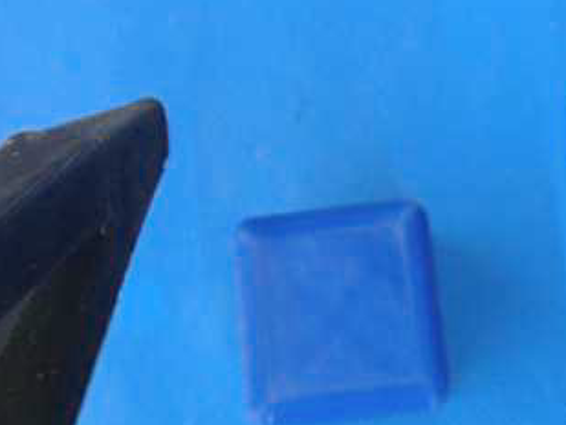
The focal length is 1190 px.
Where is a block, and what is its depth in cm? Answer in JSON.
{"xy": [339, 310], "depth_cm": 22.2}
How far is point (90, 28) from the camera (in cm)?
27.9
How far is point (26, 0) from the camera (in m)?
0.282
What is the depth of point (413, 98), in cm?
27.1
